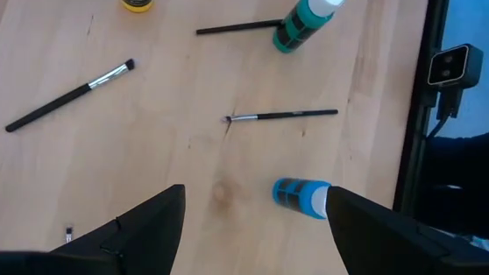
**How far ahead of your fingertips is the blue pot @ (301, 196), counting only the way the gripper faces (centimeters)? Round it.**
13 centimetres in the pointing direction.

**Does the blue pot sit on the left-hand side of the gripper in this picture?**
Nope

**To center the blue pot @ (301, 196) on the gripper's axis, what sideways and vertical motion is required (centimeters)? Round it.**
Move 6 centimetres right and 7 centimetres down.

